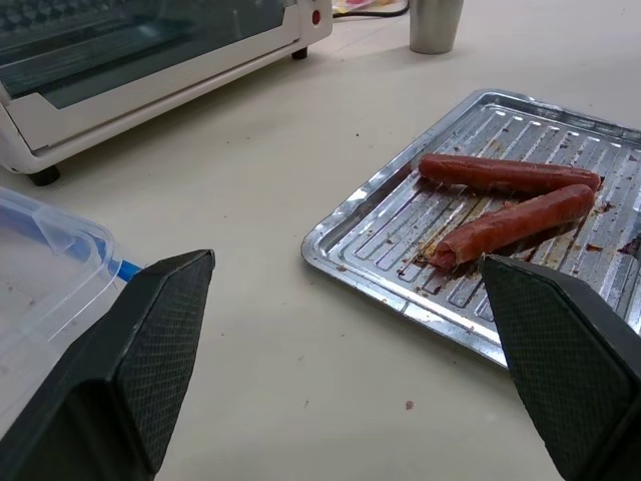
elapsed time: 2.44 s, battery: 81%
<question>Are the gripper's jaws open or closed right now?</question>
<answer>They are open.</answer>
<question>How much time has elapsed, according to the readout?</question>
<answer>The elapsed time is 2.44 s.</answer>
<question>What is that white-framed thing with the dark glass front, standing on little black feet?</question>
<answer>It looks like a toaster oven.</answer>
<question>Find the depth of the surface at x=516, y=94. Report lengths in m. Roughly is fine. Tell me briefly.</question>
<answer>I'd say 0.31m.</answer>
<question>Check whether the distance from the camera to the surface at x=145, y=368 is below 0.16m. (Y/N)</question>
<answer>Y</answer>
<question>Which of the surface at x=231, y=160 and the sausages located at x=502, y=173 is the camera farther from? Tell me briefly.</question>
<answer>The surface at x=231, y=160 is further away.</answer>
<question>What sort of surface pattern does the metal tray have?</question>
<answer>The tray has rows of raised ridges running across it.</answer>
